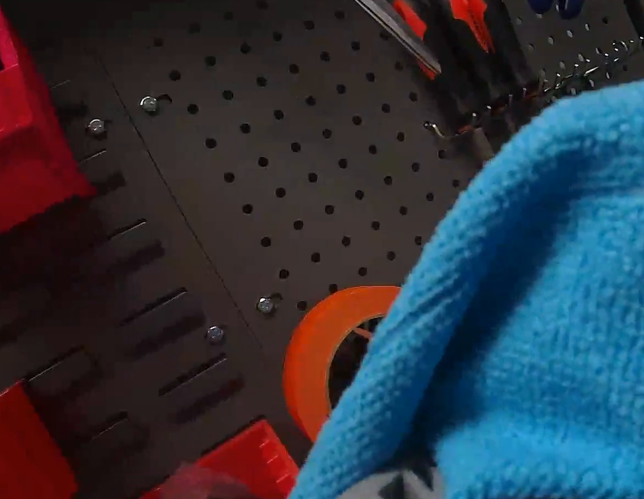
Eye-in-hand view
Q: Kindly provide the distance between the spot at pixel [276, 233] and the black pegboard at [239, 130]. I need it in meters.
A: Somewhere around 0.074 meters.
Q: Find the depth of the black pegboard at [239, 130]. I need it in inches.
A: 15.2 inches from the camera.
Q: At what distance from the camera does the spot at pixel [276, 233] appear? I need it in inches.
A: Its depth is about 15.2 inches.
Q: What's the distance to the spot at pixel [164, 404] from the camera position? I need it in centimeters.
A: The spot at pixel [164, 404] sits about 35.9 centimeters away.
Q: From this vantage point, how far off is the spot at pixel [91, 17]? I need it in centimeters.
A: Looks like 36.8 centimeters.
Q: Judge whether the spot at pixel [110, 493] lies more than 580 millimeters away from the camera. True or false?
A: False
